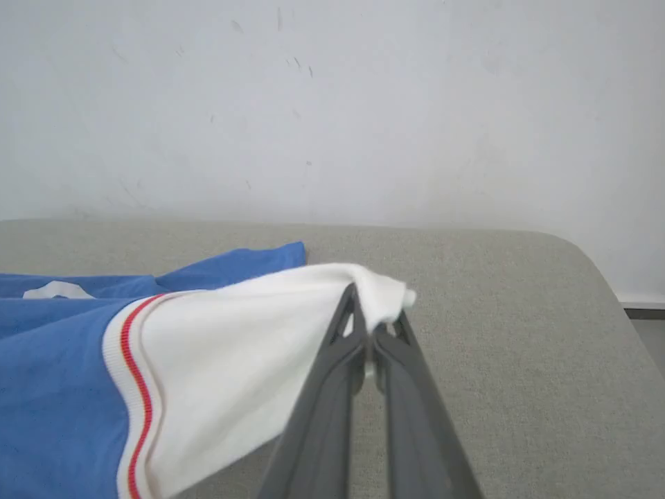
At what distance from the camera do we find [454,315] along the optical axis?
0.382m

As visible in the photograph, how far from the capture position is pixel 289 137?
1.950ft

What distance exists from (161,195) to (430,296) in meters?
0.596

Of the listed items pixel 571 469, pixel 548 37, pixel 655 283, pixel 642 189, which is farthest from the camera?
pixel 655 283

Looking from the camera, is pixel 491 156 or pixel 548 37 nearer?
pixel 548 37

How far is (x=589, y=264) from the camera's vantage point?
45.5 centimetres

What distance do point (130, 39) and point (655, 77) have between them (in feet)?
2.533

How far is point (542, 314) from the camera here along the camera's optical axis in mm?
378

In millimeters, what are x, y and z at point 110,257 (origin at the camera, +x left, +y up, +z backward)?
(314, -11, -517)

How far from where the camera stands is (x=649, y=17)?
38.3cm

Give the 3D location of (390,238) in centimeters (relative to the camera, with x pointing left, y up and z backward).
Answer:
(-8.6, 1.6, -50.2)

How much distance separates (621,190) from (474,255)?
347 millimetres

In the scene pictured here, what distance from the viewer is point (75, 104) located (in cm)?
62.0

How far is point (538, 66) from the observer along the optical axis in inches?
17.66

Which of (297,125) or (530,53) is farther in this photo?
(297,125)

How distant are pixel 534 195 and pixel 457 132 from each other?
19.6 cm

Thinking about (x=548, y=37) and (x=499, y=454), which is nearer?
(x=499, y=454)

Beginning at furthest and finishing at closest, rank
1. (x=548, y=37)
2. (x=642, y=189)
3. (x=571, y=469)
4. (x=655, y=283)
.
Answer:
1. (x=655, y=283)
2. (x=642, y=189)
3. (x=548, y=37)
4. (x=571, y=469)

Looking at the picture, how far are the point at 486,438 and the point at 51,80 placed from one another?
31.94 inches

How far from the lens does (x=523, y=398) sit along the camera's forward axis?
0.308 meters

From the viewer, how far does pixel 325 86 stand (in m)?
0.525

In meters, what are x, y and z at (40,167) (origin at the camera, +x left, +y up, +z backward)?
(0.590, 0.167, -0.736)

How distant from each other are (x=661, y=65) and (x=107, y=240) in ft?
2.796
